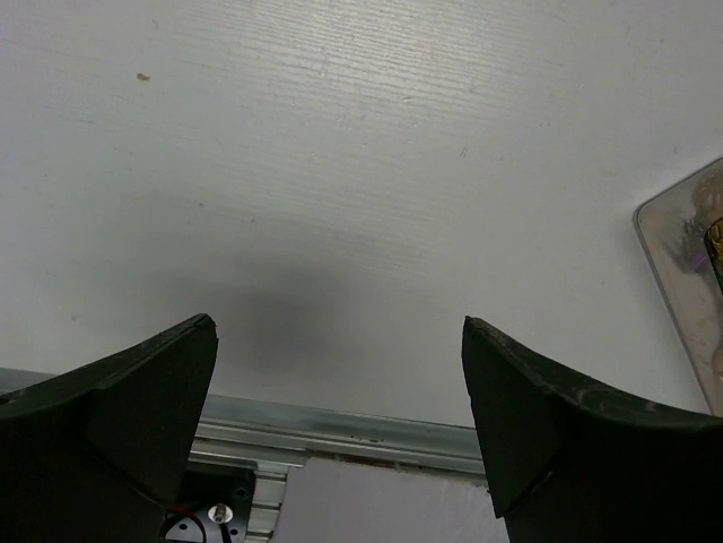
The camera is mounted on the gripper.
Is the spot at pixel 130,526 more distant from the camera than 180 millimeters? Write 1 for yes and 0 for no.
0

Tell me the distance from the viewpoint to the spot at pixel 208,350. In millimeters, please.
142 millimeters

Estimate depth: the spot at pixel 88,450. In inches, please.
3.1 inches

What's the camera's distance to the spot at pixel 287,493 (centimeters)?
35.6 centimeters

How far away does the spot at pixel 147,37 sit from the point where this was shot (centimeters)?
25.2 centimeters

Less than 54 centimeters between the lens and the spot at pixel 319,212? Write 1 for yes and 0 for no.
1

